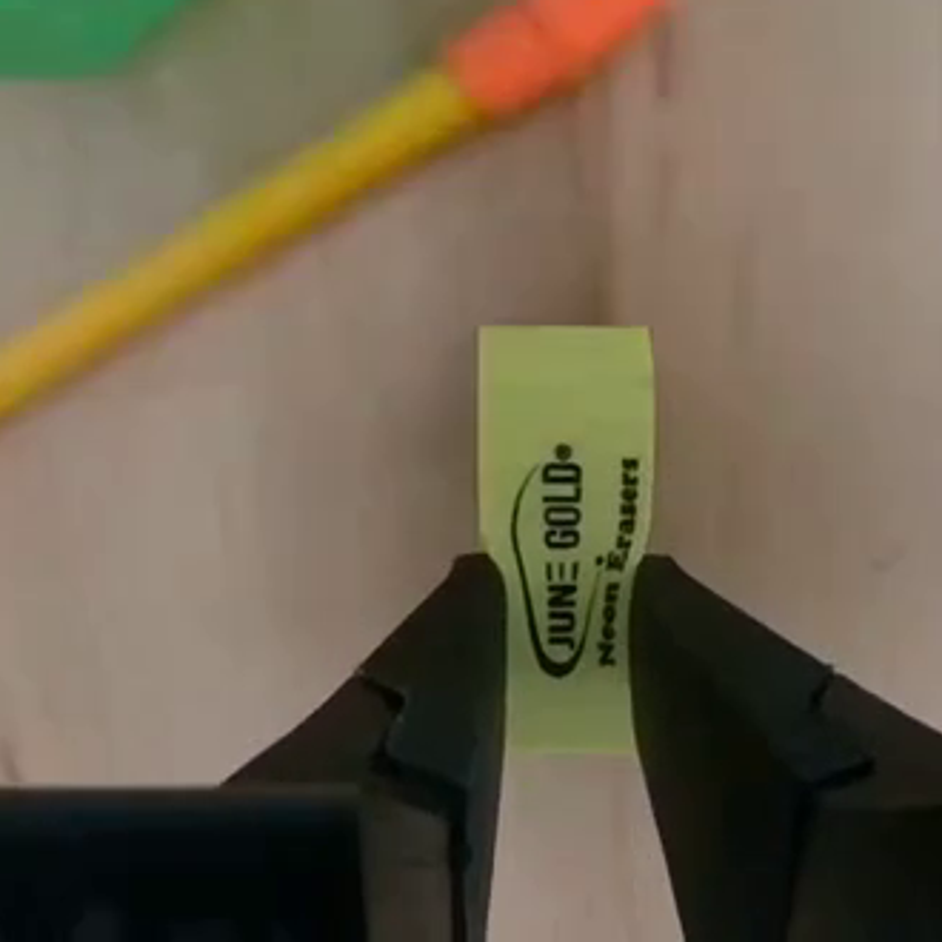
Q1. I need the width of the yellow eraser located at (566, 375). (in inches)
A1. 0.7 inches.

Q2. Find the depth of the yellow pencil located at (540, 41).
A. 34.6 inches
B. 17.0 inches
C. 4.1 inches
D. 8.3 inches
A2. C.

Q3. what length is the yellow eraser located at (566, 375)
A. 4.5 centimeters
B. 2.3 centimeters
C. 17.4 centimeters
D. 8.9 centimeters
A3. A.

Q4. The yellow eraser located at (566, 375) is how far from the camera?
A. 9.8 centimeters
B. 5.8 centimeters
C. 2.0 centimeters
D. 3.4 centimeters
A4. A.

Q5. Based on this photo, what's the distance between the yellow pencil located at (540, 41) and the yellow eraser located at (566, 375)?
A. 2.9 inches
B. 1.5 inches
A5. B.

